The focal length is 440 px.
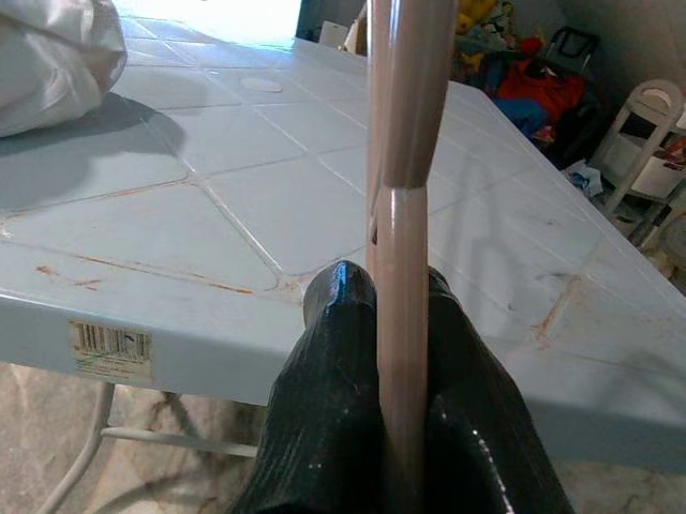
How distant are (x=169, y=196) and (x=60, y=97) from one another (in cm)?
9.2

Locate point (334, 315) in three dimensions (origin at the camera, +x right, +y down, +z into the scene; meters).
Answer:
(-0.001, 0.010, 0.070)

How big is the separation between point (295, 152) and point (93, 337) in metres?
0.23

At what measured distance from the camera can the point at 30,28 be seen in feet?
0.85

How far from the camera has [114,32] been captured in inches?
11.57

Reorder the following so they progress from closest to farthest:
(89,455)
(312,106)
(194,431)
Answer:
(312,106), (89,455), (194,431)

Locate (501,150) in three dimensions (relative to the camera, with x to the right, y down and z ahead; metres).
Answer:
(0.213, -0.139, 0.575)

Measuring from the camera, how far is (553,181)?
1.753ft

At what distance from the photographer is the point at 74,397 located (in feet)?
2.85

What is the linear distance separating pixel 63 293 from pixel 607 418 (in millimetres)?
263

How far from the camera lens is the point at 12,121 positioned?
24.4cm

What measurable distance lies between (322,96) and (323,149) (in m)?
0.17

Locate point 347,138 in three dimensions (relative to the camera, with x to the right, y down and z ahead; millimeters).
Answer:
(6, -115, 429)

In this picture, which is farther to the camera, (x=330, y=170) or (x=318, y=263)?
(x=330, y=170)

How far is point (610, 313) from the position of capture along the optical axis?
0.29 metres

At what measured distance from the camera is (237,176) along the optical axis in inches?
11.93

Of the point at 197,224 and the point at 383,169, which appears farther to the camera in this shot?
the point at 197,224

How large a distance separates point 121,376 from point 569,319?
0.25m

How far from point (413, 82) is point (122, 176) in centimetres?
24.8

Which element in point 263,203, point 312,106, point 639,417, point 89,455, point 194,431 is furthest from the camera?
point 194,431

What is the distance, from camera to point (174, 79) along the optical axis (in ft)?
1.41

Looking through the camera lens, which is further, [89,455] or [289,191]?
[89,455]

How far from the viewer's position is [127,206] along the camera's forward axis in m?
0.24
